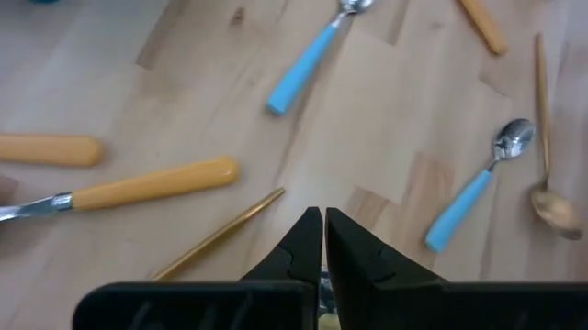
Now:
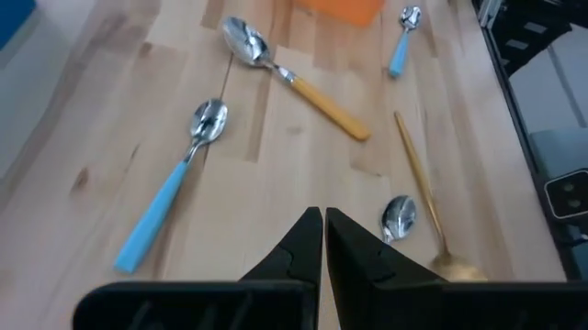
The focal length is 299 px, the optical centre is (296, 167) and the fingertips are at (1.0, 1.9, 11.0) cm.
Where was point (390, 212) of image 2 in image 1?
[508, 131]
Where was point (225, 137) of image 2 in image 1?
[370, 13]
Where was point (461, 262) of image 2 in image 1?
[560, 193]
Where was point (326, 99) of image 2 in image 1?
[473, 0]
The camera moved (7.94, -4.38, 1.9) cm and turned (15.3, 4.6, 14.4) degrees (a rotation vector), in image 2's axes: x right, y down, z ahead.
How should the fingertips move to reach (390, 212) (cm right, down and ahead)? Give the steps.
Match in image 1: (508, 131)
Lens distortion: small
Without the rotation = (508, 131) rotated by (-15.3, -4.6, -14.4) degrees = (466, 165)
Shift in x = 466 - 390 = 76 px
Pixels from centre = 466 - 296 = 170 px
Depth = (focal length · move right - pixels from centre · move ahead) / shift = (299 · 7.94 - 170 · 1.9) / 76 = (2374.06 - 323) / 76 = 2051.06 / 76 = 27.0 cm
Right of the camera = (x - centre x) · depth / focal length = (390 - 296) · 27.0 / 299 = 8.5 cm
Down from the camera = (y - centre y) · depth / focal length = (212 - 167) · 27.0 / 299 = 4.1 cm
From the fingertips = (right, down, depth) - fingertips = (8.5, 4.1, 27.0) - (1.0, 1.9, 11.0) = (7.5, 2.2, 16.0) cm
Would the fingertips close on that exact spot? no
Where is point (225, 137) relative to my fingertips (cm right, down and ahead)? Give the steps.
Match in image 1: (370, 13)
Lens distortion: small
Without the rotation = (370, 13) rotated by (-15.3, -4.6, -14.4) degrees = (313, 95)
Shift in x = 313 - 225 = 88 px
Pixels from centre = 313 - 296 = 17 px
Depth = (focal length · move right - pixels from centre · move ahead) / shift = (299 · 7.94 - 17 · 1.9) / 88 = (2374.06 - 32.3) / 88 = 2341.76 / 88 = 26.6 cm
Right of the camera = (x - centre x) · depth / focal length = (225 - 296) · 26.6 / 299 = -6.3 cm
Down from the camera = (y - centre y) · depth / focal length = (137 - 167) · 26.6 / 299 = -2.7 cm
From the fingertips = (right, down, depth) - fingertips = (-6.3, -2.7, 26.6) - (1.0, 1.9, 11.0) = (-7.3, -4.6, 15.6) cm
Would the fingertips close on that exact spot? no
